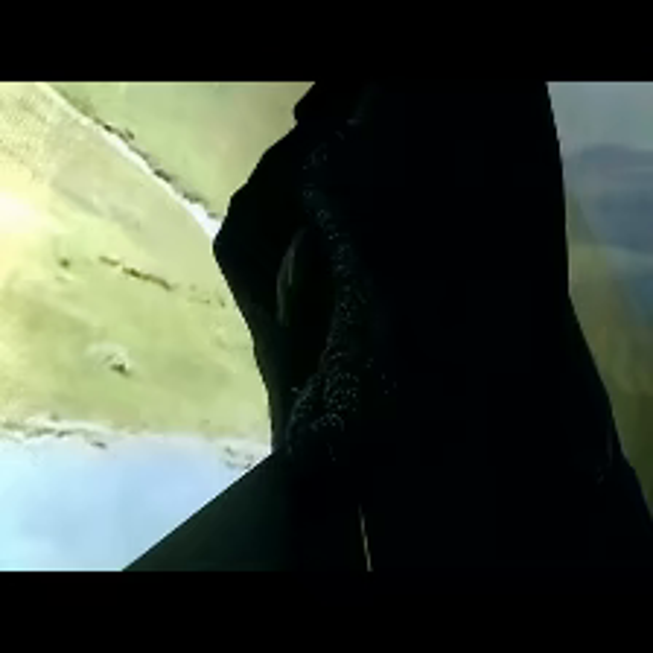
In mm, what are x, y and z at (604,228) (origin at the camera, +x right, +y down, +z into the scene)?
(284, -104, 663)

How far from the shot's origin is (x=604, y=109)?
639 mm

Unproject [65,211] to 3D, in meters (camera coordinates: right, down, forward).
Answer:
(-0.072, -0.039, 0.213)

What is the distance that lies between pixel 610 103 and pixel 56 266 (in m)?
0.603

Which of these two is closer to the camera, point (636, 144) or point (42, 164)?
point (42, 164)

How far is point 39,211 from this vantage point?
20.6cm

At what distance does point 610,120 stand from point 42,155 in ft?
1.964

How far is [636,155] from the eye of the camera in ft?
2.421

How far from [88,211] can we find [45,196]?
0.015 meters

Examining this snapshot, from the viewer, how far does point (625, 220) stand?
0.713m

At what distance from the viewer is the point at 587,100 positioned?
600 mm

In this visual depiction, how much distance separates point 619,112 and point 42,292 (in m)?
0.639

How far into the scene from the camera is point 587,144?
0.607 metres

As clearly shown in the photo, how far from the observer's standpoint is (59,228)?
0.212m

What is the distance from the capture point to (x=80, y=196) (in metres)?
0.216

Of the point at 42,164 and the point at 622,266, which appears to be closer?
the point at 42,164

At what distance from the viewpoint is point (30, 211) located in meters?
0.204

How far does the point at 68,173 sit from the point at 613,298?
63.3 cm

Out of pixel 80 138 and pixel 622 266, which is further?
pixel 622 266

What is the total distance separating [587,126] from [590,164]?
0.110ft

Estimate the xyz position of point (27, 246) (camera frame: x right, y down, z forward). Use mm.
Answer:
(-81, -27, 205)
